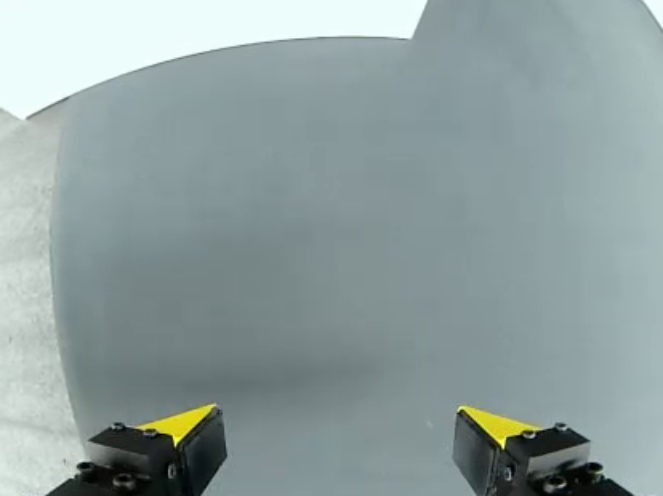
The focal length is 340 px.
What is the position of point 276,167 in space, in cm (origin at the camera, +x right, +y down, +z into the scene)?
(-3.7, -5.5, 22.1)

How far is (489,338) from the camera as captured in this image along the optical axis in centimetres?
20.8

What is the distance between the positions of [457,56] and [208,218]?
0.24 m

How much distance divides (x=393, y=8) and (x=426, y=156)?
0.379 feet

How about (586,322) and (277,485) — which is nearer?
(277,485)

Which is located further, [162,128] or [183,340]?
[162,128]

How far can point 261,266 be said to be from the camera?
0.21m

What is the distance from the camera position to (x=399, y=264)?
0.21 m

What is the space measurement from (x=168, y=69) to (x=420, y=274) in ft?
0.84

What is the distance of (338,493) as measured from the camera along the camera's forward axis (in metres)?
0.19

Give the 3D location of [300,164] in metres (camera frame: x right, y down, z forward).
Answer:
(-0.021, -0.056, 0.222)

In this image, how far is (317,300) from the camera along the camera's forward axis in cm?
20.8

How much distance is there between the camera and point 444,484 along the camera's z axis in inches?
7.49

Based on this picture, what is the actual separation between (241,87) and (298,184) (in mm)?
95

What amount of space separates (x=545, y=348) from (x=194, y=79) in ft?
1.11

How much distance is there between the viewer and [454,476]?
19.1 centimetres

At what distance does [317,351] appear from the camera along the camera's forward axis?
0.20 metres

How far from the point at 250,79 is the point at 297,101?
43mm

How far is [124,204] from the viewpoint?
21.4 cm

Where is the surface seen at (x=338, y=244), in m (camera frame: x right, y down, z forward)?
(0.005, -0.003, 0.214)
